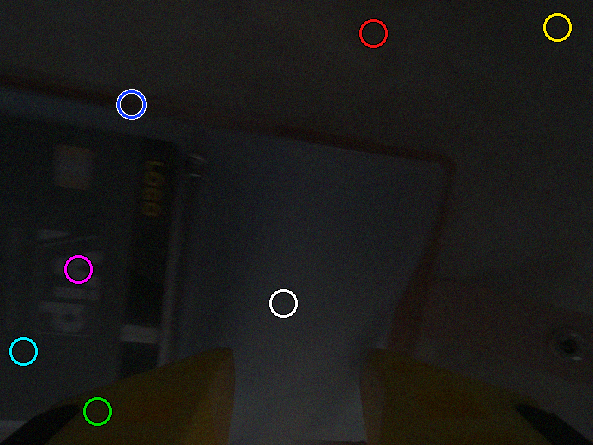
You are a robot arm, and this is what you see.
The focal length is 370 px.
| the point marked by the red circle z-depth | 11.3 centimetres. |
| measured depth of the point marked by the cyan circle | 10.3 centimetres. |
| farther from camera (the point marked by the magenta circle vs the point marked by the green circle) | The point marked by the magenta circle. |
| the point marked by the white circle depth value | 11.7 centimetres. |
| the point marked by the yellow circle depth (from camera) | 12.0 centimetres. |
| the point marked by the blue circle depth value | 10.7 centimetres. |
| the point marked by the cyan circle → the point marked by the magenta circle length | 2.8 centimetres. |
